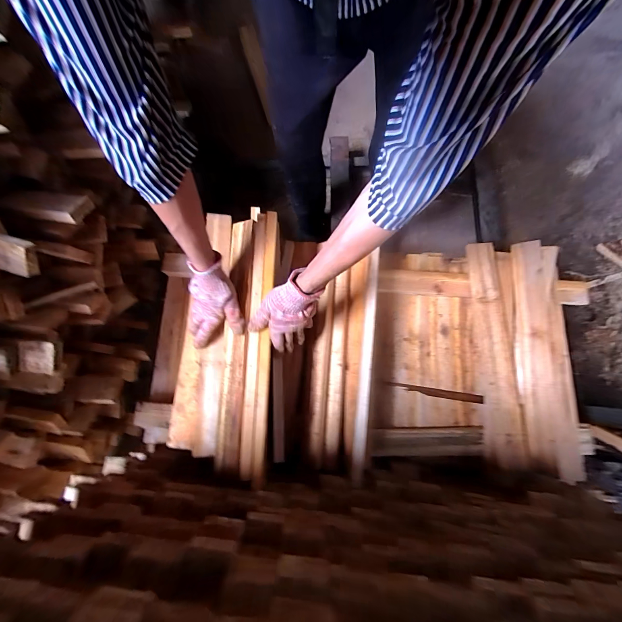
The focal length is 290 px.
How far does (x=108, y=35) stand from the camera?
23.0 centimetres

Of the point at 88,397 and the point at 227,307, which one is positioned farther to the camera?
the point at 88,397

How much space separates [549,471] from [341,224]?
64.3 cm

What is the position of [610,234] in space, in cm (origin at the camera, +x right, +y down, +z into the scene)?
(105.7, -26.9, 100.9)

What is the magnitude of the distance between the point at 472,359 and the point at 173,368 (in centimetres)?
73.5

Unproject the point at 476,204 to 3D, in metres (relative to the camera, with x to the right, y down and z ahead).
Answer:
(0.534, -0.343, 0.922)

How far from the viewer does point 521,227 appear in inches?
40.22

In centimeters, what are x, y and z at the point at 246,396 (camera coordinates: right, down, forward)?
(-11.4, 15.1, 50.4)

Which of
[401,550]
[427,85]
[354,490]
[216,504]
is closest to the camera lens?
[427,85]

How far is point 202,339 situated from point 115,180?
47.3 cm

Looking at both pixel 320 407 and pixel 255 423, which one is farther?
pixel 320 407

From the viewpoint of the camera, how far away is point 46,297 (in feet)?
1.68

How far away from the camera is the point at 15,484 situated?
50.7 centimetres

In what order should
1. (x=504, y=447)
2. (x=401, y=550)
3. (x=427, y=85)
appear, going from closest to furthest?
(x=427, y=85)
(x=401, y=550)
(x=504, y=447)

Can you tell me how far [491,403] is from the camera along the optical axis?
613mm

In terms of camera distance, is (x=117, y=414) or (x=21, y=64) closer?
(x=21, y=64)

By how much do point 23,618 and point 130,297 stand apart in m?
0.60

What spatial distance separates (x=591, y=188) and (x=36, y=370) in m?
1.70

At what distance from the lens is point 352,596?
28.2 cm

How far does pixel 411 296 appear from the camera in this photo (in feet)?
2.36

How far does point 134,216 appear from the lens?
69.3 centimetres

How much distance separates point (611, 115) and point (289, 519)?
1.77 meters

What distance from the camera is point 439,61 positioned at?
0.18 meters
